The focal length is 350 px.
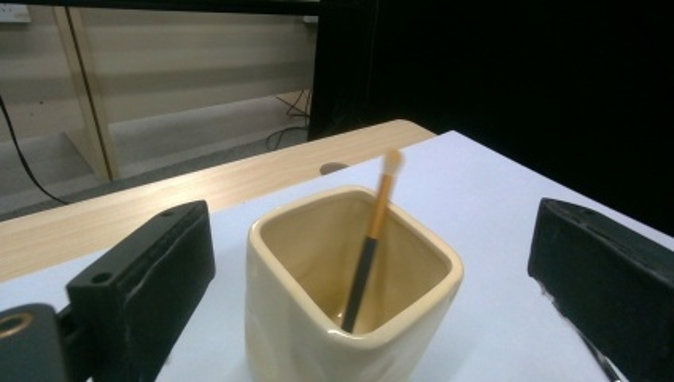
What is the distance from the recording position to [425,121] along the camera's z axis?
4.297ft

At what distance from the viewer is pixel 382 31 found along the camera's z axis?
1.322m

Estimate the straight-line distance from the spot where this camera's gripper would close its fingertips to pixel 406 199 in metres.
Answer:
0.291

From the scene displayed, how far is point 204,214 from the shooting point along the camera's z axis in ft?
0.285

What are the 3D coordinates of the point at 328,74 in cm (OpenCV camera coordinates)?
(-3.1, -45.6, 134.7)

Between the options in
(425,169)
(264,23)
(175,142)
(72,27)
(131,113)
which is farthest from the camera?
(175,142)

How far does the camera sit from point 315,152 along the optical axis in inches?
19.34

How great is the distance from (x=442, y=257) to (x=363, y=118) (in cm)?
142.3

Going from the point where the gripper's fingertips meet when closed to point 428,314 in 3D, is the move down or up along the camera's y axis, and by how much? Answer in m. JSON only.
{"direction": "down", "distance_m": 0.044}

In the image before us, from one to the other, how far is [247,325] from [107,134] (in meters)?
1.332

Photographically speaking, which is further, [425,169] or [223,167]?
[425,169]

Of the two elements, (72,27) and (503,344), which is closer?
(503,344)

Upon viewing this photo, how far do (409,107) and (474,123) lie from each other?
27.6 centimetres

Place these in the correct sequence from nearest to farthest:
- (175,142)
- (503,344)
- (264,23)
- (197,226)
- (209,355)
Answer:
(197,226)
(209,355)
(503,344)
(264,23)
(175,142)

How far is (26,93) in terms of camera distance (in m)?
1.000

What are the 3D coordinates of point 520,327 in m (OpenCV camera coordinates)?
(0.148, 0.110, 0.275)

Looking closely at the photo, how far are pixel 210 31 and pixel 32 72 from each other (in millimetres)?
576

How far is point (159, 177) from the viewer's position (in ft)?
4.641

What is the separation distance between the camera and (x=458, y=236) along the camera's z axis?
35.7 cm

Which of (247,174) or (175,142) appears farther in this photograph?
(175,142)

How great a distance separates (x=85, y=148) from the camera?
4.161ft

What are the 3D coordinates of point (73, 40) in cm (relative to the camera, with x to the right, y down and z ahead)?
(-78.6, -45.0, 102.3)

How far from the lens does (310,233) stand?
0.194m

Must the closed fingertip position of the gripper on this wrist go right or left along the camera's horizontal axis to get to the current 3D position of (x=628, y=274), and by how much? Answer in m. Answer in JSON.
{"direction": "right", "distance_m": 0.040}

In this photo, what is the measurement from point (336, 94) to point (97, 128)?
887 mm

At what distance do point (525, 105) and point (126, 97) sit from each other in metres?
1.326

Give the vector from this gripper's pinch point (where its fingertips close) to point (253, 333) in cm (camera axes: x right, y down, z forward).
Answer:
(-5.3, 6.6, 6.3)
